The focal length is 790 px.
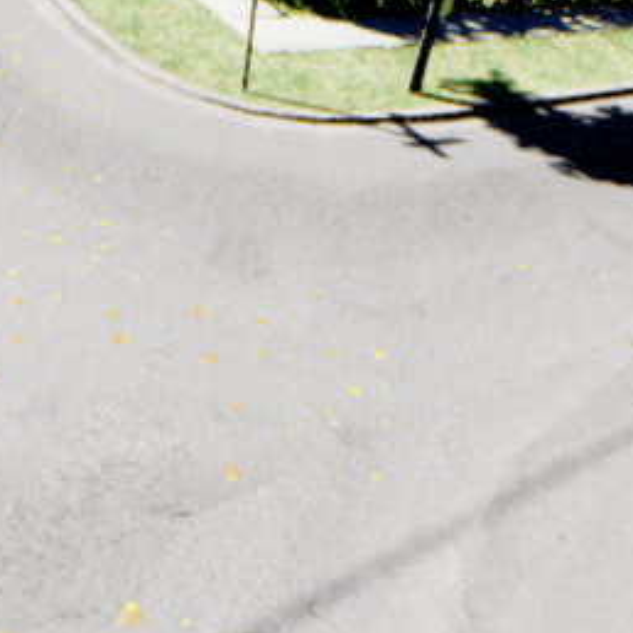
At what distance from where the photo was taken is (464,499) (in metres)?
5.73

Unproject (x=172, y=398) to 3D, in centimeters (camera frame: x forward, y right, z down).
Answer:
(602, -109, 66)

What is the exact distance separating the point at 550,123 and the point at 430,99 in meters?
1.92

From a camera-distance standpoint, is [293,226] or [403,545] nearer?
[403,545]

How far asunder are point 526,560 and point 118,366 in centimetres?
340

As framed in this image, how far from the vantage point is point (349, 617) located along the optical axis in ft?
15.8

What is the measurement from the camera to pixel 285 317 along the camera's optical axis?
7045 mm

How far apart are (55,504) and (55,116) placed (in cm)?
542

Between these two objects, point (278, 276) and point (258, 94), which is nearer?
point (278, 276)

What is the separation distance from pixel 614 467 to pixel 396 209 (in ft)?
12.7

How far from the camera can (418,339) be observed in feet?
23.4

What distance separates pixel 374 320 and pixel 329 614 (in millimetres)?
3095

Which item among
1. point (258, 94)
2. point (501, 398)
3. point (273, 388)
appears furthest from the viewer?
point (258, 94)

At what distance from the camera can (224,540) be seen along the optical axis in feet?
16.7

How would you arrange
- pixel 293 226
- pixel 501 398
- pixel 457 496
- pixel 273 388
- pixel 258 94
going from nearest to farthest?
1. pixel 457 496
2. pixel 273 388
3. pixel 501 398
4. pixel 293 226
5. pixel 258 94

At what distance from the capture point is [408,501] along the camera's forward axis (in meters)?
5.62

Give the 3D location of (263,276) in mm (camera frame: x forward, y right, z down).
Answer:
(7474, -481, -340)

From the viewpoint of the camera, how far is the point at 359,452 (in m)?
5.92

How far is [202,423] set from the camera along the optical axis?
19.3ft

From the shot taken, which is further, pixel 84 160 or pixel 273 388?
pixel 84 160

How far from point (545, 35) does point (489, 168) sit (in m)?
5.82

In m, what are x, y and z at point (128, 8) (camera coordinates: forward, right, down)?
(11.83, -2.68, -4.36)

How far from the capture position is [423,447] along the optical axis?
6081 mm
